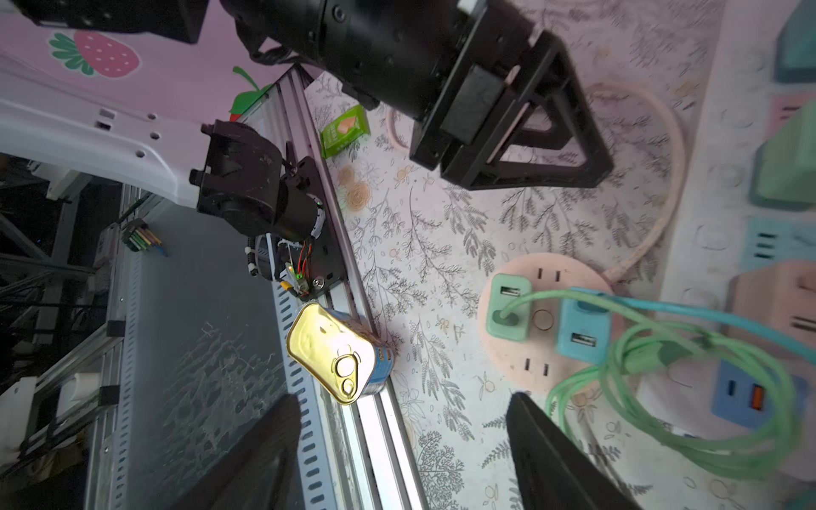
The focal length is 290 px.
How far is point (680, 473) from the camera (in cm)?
18.7
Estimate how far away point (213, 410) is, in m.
0.39
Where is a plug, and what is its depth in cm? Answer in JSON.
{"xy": [511, 285], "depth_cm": 21.4}
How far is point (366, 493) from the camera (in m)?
0.27
